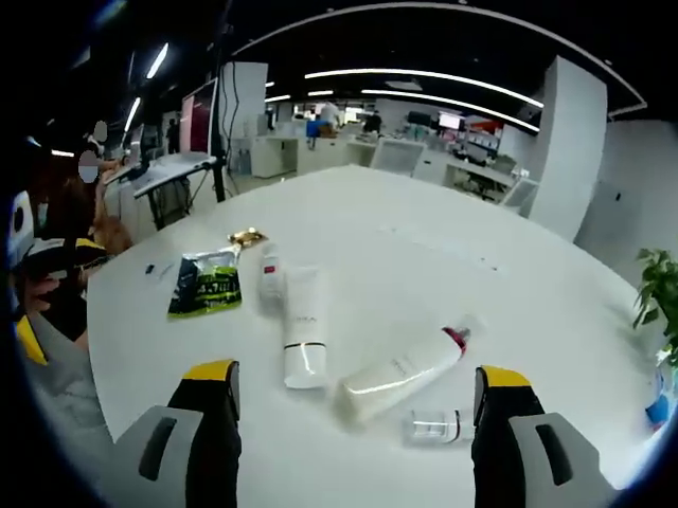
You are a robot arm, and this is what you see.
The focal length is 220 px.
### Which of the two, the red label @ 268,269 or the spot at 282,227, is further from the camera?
spot at 282,227

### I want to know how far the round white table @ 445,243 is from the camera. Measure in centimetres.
45.3

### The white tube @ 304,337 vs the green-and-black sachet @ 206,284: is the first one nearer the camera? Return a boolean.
True

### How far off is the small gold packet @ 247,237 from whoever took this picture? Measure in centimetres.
40.2

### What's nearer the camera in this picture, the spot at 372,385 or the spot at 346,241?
spot at 372,385

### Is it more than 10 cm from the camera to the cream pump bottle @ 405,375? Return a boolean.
True

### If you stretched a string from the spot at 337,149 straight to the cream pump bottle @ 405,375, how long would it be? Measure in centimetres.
263.8

